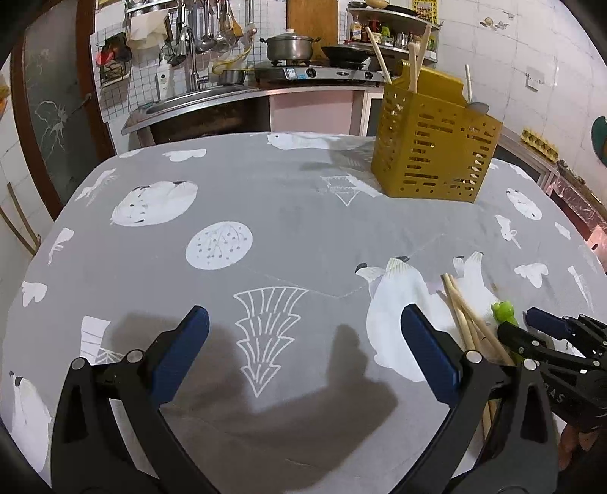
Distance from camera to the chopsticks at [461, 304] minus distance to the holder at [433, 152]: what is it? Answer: My estimate is -6.8 centimeters.
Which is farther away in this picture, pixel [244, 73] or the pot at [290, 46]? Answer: Pixel [244, 73] lies farther out.
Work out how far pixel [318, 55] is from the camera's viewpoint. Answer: Pixel [318, 55] sits about 123.4 centimeters away.
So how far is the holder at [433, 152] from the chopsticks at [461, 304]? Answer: Just about 16.8 centimeters.
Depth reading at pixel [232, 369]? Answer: Depth: 12.5 centimeters.
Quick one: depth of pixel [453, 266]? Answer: Its depth is about 18.9 centimeters.
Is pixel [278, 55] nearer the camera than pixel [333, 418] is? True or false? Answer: false
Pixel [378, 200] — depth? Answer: Looks like 25.7 centimeters.
